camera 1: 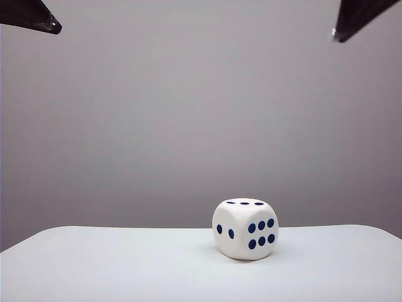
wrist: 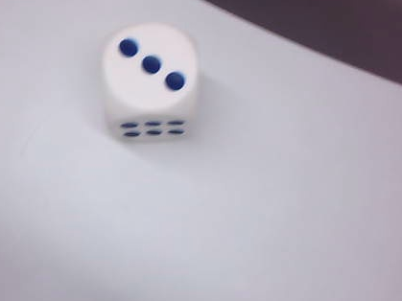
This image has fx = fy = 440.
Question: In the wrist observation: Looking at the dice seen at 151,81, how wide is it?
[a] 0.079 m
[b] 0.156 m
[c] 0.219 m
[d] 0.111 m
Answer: a

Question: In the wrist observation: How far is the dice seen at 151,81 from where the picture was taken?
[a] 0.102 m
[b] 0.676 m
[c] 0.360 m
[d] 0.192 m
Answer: c

